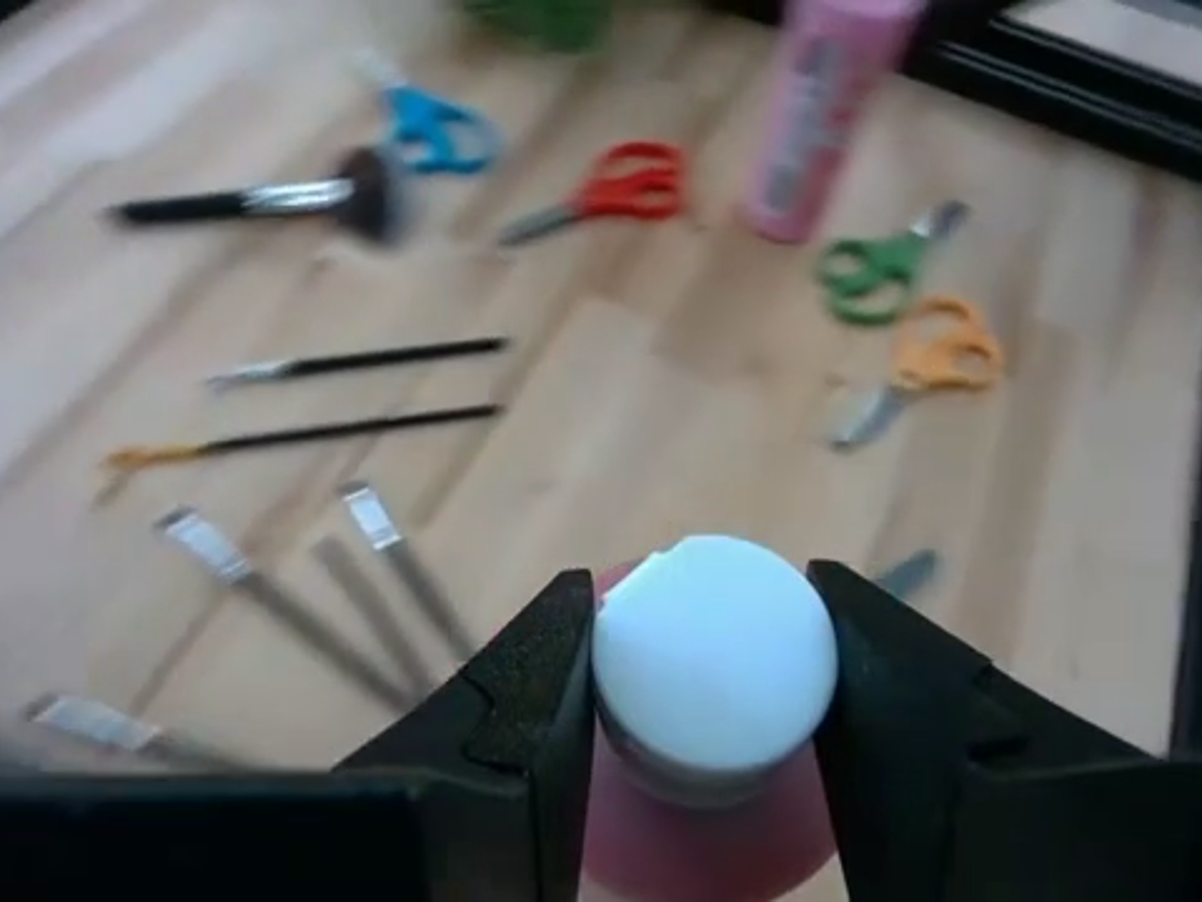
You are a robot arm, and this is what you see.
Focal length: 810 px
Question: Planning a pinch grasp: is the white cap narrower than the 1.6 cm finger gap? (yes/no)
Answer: no

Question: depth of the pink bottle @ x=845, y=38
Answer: around 35.4 cm

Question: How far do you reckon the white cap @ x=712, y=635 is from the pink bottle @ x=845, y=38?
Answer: around 34.8 cm

